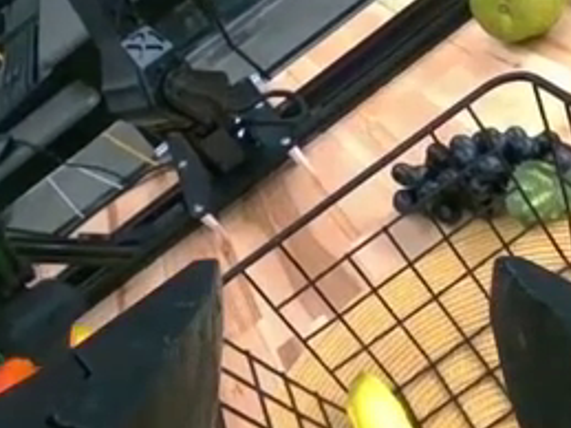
[request] Give the depth of the spot at column 133, row 298 relative to the camera. Report lengths in metres. Number only.
[reply] 0.702
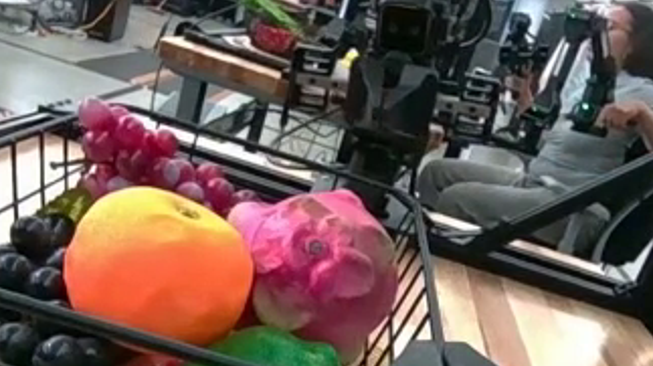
[request] Give the depth of the spot at column 470, row 81 relative to the camera. Report lengths in metres. Number only.
[reply] 0.635
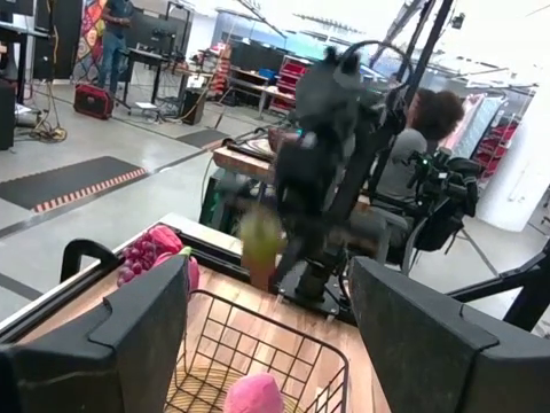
[request] Give the depth of the spot at column 268, row 28 relative to the camera. Report lengths in metres. Number only.
[reply] 4.894
